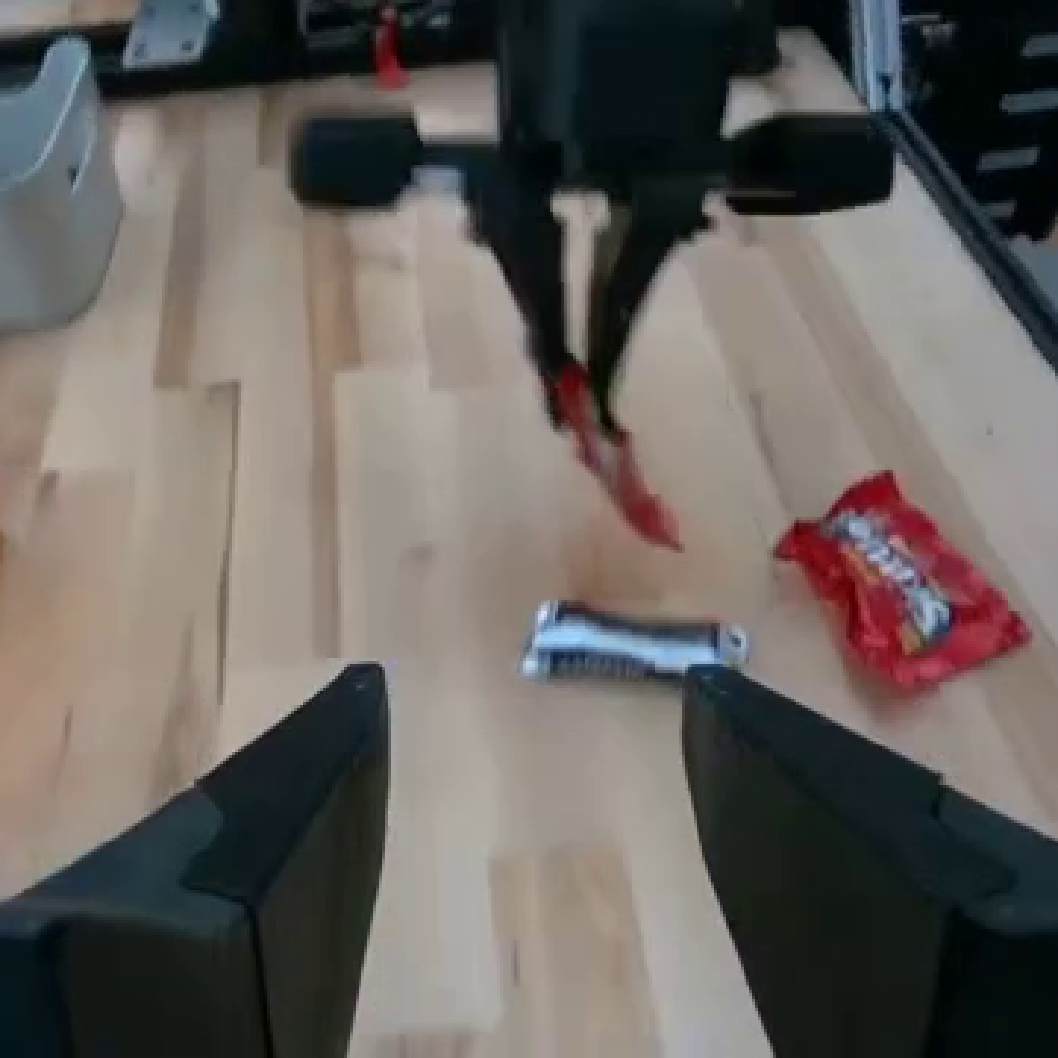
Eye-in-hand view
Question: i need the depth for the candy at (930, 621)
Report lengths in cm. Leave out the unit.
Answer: 33.1

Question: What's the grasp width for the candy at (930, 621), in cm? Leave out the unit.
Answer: 7.0

